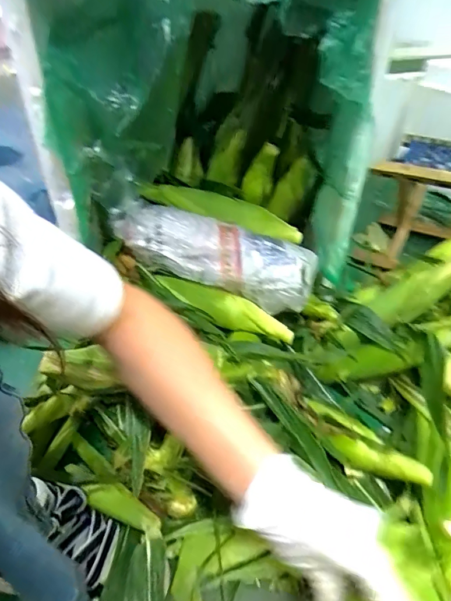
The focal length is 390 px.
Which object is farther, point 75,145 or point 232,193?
point 232,193

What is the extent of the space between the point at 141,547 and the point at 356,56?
1.993 feet

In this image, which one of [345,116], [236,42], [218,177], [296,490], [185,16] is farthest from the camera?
[218,177]

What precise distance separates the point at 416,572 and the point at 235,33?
0.696 meters

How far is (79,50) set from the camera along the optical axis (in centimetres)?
49.1

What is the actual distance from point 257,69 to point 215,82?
95 mm

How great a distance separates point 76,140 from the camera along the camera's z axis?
509 mm

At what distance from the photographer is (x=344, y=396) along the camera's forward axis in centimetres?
64.2

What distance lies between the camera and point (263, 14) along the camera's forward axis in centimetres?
51.7

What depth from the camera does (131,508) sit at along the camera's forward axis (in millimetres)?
444

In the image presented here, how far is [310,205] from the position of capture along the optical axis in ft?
2.274

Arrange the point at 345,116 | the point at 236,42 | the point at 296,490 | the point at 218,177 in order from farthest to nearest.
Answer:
1. the point at 218,177
2. the point at 236,42
3. the point at 345,116
4. the point at 296,490

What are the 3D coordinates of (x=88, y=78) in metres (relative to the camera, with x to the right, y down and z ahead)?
(-0.168, -0.273, 0.474)

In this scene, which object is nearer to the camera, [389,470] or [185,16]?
[185,16]

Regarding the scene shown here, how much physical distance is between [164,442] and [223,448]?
0.155m

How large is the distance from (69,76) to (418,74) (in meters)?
1.186

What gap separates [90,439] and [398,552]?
444 mm

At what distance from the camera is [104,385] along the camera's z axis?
1.483 ft

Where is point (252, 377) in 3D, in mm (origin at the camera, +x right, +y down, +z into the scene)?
(35, 103, 517)

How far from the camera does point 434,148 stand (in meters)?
0.854

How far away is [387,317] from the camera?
2.062ft

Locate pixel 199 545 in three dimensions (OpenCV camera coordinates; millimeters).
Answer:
(-35, 336, 528)

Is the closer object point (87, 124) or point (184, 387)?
point (184, 387)
